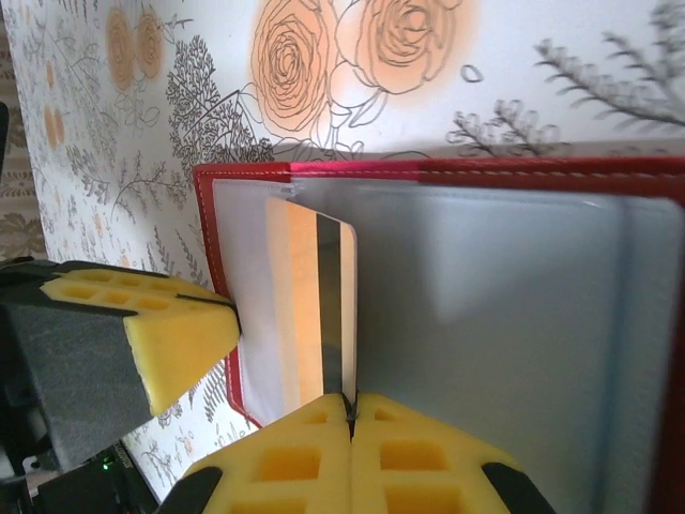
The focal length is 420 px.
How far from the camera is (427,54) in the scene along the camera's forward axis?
0.284 ft

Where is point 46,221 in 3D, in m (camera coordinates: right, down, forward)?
(-0.345, -0.041, 0.477)

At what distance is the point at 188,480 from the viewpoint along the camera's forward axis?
5.9 centimetres

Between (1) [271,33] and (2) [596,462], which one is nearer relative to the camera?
(2) [596,462]

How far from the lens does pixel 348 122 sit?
10.6cm

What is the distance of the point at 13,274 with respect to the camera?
0.14 m

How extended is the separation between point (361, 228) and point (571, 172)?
51 millimetres

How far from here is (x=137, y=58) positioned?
0.650ft

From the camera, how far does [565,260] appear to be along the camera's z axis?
0.07 m

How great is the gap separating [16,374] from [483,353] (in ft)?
0.45

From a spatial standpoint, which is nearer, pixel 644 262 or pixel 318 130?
pixel 644 262

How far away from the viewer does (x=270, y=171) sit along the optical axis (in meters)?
0.13

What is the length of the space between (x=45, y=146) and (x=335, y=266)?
1.412ft

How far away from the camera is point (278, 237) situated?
4.92 inches

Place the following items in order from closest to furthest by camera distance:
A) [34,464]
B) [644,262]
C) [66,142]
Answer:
[644,262], [34,464], [66,142]

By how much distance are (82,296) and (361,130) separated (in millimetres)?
110

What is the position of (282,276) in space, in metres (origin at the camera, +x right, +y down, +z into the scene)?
(-0.019, 0.006, 0.127)

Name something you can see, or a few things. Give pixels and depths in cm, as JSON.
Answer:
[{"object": "credit card", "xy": [310, 311], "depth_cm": 11.5}, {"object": "card holder", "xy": [428, 167], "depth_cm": 9.0}]
